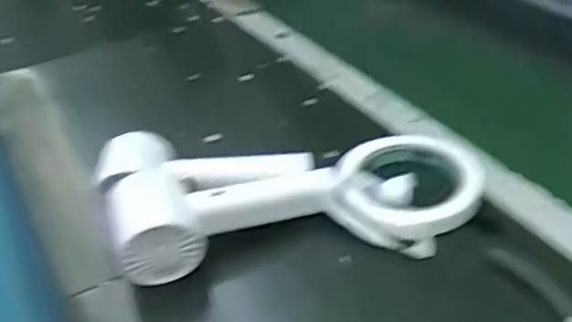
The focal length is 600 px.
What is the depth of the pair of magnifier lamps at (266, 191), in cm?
42.4
